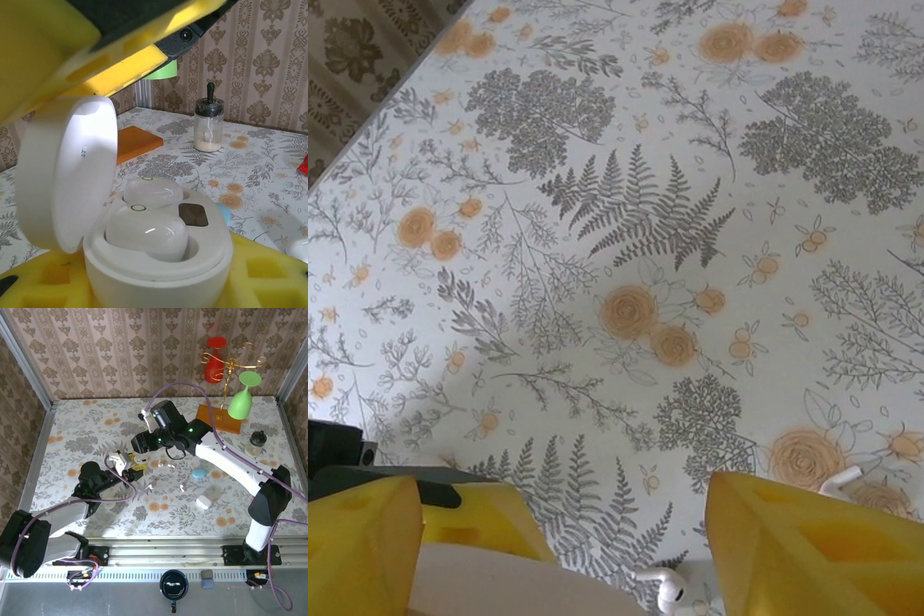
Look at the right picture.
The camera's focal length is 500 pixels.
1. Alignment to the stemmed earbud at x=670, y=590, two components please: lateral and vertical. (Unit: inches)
2.5 in to the right, 7.7 in down
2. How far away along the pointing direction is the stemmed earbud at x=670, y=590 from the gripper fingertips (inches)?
about 4.7 in
